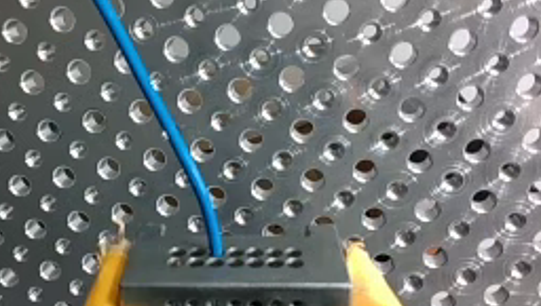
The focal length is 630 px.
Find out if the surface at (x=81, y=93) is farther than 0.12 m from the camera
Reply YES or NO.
YES
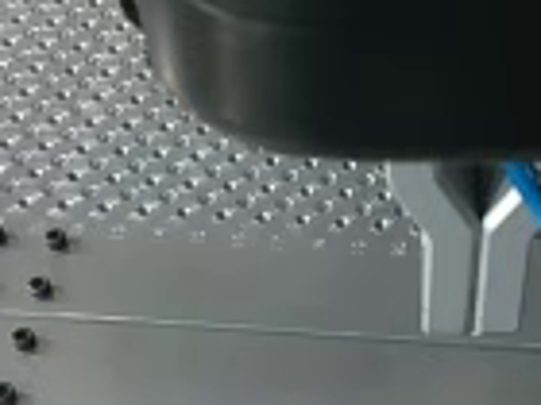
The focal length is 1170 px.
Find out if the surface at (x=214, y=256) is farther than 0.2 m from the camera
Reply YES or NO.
YES
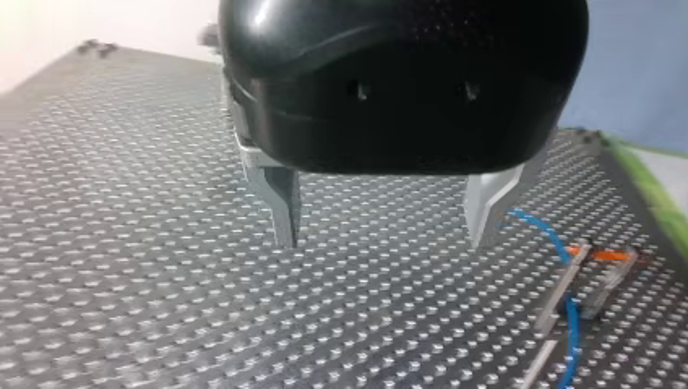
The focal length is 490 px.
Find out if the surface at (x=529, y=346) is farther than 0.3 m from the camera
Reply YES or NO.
YES
